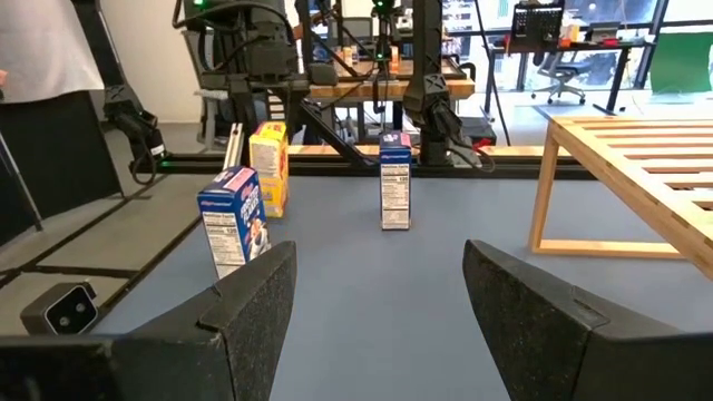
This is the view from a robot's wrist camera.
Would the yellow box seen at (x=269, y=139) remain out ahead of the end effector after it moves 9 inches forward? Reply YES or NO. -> YES
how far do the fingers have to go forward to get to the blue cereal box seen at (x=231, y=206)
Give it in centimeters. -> 24.6 centimeters
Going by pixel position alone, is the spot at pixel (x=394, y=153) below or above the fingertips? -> above
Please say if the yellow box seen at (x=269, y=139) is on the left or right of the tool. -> left
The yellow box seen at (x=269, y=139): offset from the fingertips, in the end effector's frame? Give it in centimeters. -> 12.3 centimeters left, then 4.1 centimeters down, then 37.9 centimeters forward
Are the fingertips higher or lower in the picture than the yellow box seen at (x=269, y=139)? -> lower
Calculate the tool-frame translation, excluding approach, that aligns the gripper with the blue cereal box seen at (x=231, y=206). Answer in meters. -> 0.136 meters left, then 0.083 meters down
